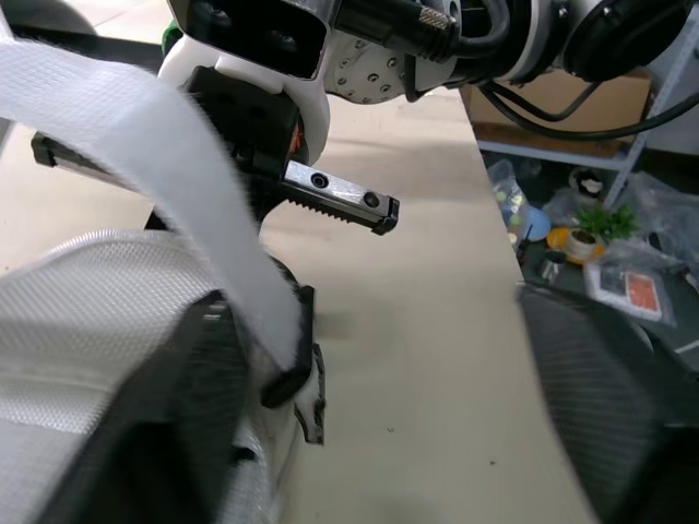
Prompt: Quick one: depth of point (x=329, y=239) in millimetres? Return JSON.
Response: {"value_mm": 217}

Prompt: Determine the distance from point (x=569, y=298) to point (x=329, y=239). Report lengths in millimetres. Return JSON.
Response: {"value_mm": 144}

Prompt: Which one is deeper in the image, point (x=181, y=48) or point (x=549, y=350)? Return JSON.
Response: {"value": "point (x=181, y=48)"}

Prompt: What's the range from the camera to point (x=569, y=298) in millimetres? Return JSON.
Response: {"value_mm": 86}

